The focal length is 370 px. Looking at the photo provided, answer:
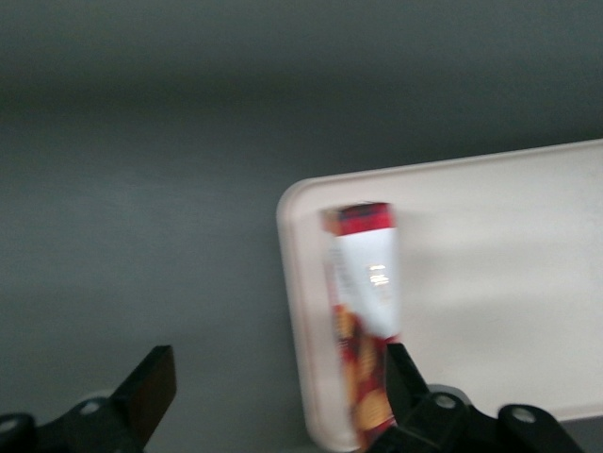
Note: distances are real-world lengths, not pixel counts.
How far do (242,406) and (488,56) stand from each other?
413 mm

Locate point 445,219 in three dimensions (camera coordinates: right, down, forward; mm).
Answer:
(135, -11, 349)

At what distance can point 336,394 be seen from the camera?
353 millimetres

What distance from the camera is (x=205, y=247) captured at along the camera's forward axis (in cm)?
35.0

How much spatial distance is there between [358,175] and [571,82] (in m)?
0.223

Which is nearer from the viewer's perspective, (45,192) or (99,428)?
(99,428)

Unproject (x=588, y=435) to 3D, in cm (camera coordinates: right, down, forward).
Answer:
(27.7, 19.9, 35.7)

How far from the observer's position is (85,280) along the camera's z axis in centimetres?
35.0

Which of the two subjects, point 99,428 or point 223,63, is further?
point 223,63

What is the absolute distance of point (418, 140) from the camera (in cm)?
34.9

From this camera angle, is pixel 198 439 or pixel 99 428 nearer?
pixel 99 428

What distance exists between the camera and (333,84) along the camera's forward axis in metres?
0.347

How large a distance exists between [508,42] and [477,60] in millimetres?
34

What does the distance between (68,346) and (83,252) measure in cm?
9.3

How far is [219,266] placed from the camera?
351 mm

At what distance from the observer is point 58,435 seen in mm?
98

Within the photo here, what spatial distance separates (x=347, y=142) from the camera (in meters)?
0.348

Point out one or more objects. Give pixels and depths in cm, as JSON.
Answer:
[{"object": "box", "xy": [364, 279], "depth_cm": 24.6}, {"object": "tray", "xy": [489, 282], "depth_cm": 35.1}]
